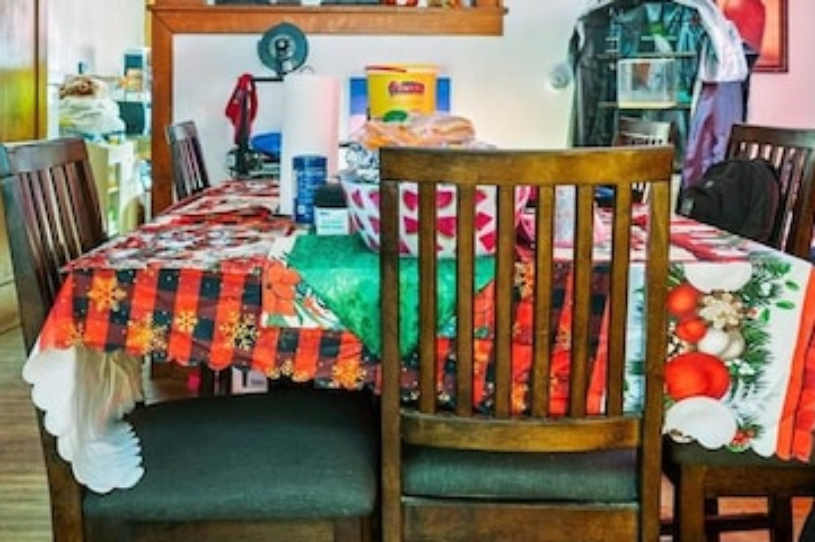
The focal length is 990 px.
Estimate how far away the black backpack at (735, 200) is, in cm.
213.9
